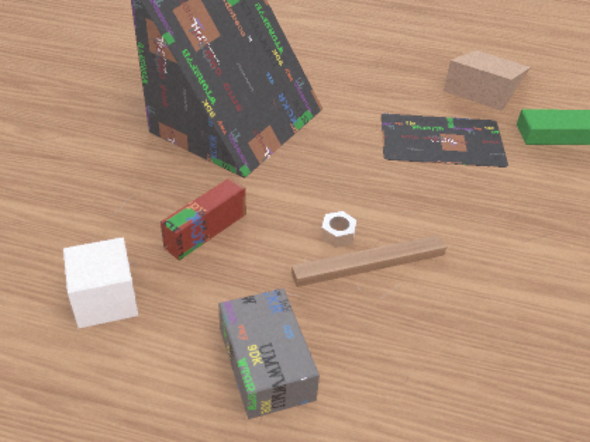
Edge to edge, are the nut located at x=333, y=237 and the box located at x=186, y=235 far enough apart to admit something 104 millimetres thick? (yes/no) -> No.
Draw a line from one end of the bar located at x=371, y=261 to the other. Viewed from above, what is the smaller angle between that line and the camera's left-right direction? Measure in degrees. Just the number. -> 17
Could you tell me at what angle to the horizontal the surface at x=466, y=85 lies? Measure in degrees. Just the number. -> 90
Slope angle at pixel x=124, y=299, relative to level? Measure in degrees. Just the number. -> 90
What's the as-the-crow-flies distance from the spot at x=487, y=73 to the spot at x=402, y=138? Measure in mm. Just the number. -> 85
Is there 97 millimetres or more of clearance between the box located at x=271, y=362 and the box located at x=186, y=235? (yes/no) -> No.
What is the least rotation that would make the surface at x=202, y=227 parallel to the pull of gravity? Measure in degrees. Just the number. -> 0
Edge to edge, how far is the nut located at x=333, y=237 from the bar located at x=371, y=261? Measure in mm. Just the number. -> 12
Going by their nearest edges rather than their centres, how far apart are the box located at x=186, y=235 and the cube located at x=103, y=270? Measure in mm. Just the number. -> 26
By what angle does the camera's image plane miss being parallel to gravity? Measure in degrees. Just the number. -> 44
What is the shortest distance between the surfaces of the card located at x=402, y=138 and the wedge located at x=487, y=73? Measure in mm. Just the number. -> 16
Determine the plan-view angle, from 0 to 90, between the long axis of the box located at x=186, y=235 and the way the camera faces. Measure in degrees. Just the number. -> 40
